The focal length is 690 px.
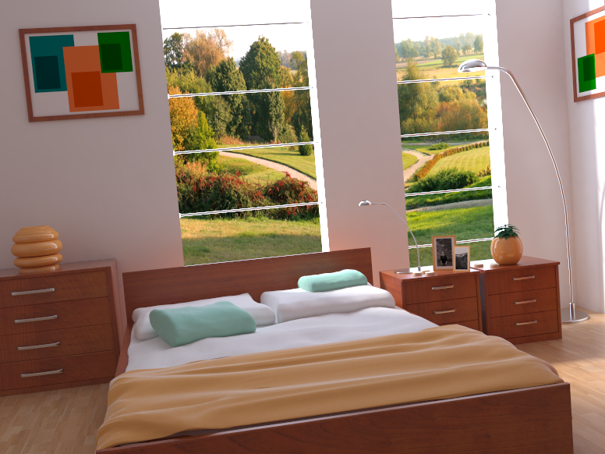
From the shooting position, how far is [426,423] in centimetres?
206

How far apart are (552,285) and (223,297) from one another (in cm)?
180

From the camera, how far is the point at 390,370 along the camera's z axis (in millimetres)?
2343

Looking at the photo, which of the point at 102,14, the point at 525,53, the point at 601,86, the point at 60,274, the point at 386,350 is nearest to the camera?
the point at 386,350

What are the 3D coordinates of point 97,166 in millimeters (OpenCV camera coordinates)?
(-1182, -349, 3961)

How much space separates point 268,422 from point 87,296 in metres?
1.88

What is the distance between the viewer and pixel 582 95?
4.37 meters

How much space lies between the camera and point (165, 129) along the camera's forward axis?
13.2 ft

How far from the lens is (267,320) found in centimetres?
337

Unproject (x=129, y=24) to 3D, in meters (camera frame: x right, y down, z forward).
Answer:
(-0.99, -1.16, 3.94)

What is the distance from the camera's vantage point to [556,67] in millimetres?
4520

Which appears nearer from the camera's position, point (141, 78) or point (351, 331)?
point (351, 331)

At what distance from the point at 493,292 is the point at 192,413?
86.4 inches

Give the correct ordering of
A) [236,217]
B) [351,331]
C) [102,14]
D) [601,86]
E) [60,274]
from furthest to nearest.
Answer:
[236,217]
[601,86]
[102,14]
[60,274]
[351,331]

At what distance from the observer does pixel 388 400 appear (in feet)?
6.86

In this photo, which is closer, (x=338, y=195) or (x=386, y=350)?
(x=386, y=350)

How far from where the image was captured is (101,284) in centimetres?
361

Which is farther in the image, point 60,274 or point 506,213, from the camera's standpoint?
point 506,213

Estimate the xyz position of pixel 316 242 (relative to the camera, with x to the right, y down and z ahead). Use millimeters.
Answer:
(124, 147, 6368)

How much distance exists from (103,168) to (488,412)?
8.82 feet

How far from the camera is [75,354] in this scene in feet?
11.8

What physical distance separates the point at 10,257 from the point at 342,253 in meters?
1.90

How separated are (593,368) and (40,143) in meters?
3.13
